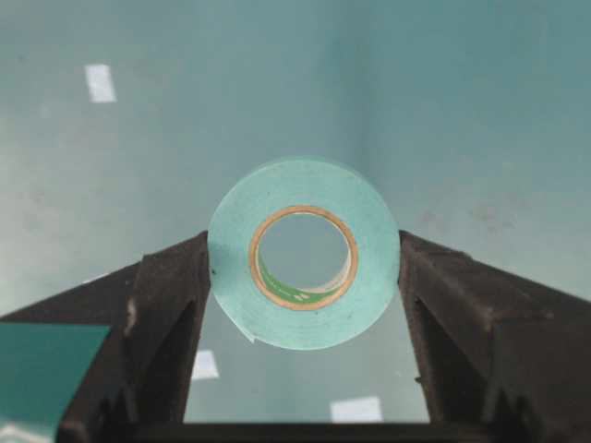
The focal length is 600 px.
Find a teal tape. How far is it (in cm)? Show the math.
Pixel: (283, 184)
Edge pixels: (303, 158), (303, 349)
Apparent size = 349 - 158 = 191 px
Physical size ~ 5.2 cm
Depth = focal length * physical size / apparent size = 600 * 5.2 / 191 = 16.3 cm
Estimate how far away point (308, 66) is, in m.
0.293
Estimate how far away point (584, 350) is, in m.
0.082
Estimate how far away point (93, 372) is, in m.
0.080
